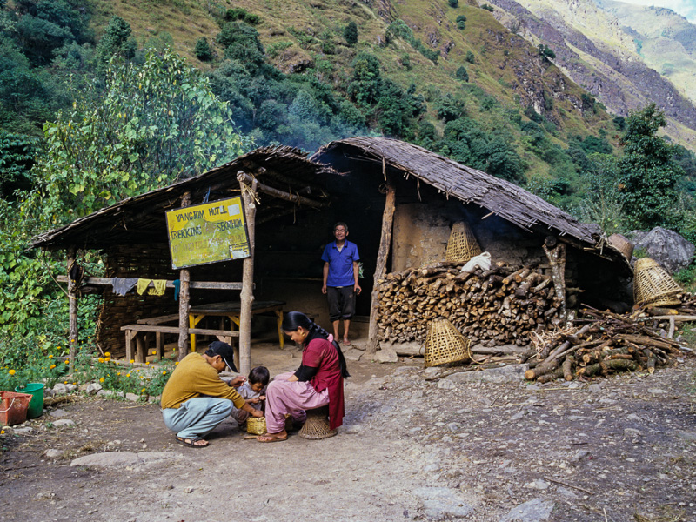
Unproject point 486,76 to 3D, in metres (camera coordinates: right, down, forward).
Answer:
(19.55, -25.96, 69.23)

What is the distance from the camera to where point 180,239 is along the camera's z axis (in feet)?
20.3

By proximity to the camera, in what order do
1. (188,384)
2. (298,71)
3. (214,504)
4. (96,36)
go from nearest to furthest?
(214,504)
(188,384)
(96,36)
(298,71)

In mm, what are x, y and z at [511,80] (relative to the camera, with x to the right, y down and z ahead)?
(24427, -27063, 73660)

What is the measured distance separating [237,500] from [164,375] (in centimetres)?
322

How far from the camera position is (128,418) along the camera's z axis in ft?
16.4

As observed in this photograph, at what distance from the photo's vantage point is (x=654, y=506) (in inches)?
104

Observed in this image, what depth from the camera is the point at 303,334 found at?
4059 mm

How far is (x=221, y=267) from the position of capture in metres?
9.41

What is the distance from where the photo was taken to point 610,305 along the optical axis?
347 inches

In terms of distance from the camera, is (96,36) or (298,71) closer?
(96,36)

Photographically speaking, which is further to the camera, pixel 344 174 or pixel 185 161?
pixel 185 161

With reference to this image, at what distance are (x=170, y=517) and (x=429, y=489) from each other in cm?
159

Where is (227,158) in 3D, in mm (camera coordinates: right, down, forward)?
(-2402, -2035, 9649)

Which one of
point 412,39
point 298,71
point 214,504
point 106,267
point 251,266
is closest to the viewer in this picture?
point 214,504

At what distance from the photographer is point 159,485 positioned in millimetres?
3289

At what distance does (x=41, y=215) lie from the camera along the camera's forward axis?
841 centimetres

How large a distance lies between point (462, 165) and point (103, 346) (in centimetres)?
655

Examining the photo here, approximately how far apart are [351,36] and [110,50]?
27.4 metres

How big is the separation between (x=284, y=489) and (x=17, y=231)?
7.43 meters

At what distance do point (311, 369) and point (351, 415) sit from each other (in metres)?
1.23

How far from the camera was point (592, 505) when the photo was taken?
2.69m

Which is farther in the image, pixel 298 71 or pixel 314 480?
pixel 298 71
